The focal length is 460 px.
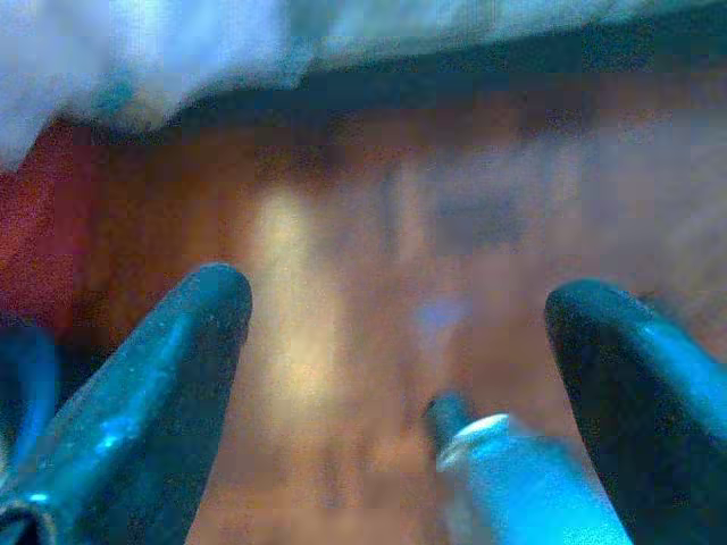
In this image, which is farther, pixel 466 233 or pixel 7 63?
pixel 466 233

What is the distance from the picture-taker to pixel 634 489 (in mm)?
71

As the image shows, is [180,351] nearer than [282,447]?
Yes

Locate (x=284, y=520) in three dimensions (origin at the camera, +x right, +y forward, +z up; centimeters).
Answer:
(-11.8, 66.4, -36.5)

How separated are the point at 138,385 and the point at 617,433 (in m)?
0.07

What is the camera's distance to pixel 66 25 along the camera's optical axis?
32.2 cm

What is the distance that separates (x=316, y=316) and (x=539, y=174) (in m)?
0.37

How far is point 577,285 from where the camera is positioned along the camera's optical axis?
0.10 m

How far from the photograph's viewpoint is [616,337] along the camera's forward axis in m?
0.07

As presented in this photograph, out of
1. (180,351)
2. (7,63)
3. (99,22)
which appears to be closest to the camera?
(180,351)

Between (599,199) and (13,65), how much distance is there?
0.66m

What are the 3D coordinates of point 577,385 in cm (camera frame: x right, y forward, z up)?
(4.1, 8.8, -2.2)

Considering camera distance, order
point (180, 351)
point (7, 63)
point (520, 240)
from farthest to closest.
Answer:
1. point (520, 240)
2. point (7, 63)
3. point (180, 351)

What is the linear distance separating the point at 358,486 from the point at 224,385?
637 millimetres

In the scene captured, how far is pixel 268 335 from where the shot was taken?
66.7cm

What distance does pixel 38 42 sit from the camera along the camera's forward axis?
0.34 m

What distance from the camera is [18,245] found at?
1.782 ft

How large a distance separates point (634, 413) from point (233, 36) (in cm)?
38.9

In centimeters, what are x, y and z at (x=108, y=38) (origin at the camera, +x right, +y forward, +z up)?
(-18.9, 33.5, 17.1)

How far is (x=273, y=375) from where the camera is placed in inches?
26.15

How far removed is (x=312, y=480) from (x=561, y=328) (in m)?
0.65

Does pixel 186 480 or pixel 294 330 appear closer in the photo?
pixel 186 480

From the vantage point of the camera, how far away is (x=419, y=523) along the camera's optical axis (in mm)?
644
